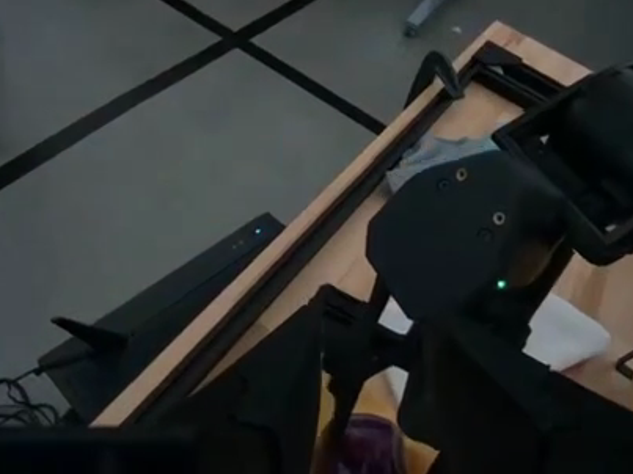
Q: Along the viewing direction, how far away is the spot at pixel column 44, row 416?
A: roughly 115.7 centimetres
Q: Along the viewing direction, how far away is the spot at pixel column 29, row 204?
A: roughly 150.5 centimetres
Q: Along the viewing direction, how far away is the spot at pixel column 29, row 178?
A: roughly 155.7 centimetres
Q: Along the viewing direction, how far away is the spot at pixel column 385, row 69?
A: roughly 218.8 centimetres
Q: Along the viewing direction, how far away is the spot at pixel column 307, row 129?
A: roughly 188.8 centimetres
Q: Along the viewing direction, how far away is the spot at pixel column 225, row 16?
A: roughly 221.1 centimetres
